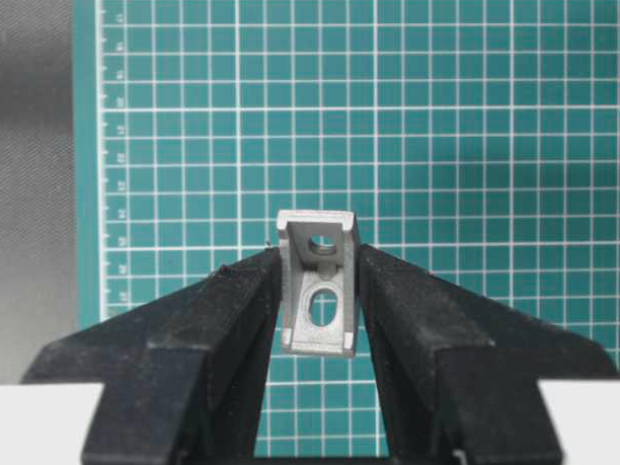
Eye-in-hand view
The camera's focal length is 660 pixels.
Could you figure out which of the bracket at pixel [318, 285] and pixel [593, 184] is farther away? Return JSON. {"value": "pixel [593, 184]"}
How far away from the viewer does pixel [136, 99] sit (cm)? Return JSON. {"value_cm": 23.1}
Give me the range from the camera to pixel [571, 95]. Give it in cm. Return JSON. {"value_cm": 23.7}
I want to know how far pixel [539, 355] is from the camera. Give it in cm. Return JSON. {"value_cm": 8.4}
Pixel [403, 74] closer than 11 cm to the lens? Return JSON. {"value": false}
What distance separates pixel [277, 437] from the camera (cm)? Return JSON. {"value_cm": 23.4}
What's the camera depth reading for pixel [502, 118] (cm)? Return JSON. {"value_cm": 23.6}
What is the distance between the bracket at pixel [318, 285] and pixel [571, 95], measured point to point (cm)? Return JSON. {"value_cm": 13.2}
